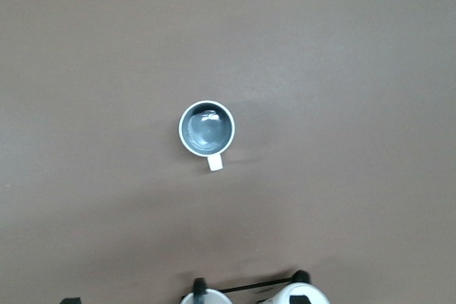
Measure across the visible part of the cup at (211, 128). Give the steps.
True size ≈ 8.8 cm
Opposite edges: (192, 151), (228, 111)
Size in the image = √((228 − 192)² + (151 − 111)²) = 54 px
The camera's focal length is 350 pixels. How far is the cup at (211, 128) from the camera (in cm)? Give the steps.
Distance from the camera = focal length × true size ÷ size in the image = 350 × 8.8 ÷ 54 = 57.0 cm
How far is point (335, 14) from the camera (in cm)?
57.8
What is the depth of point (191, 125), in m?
0.598
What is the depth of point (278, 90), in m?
0.599
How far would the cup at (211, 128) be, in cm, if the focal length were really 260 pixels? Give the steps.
Distance from the camera = focal length × true size ÷ size in the image = 260 × 8.8 ÷ 54 = 42.4 cm
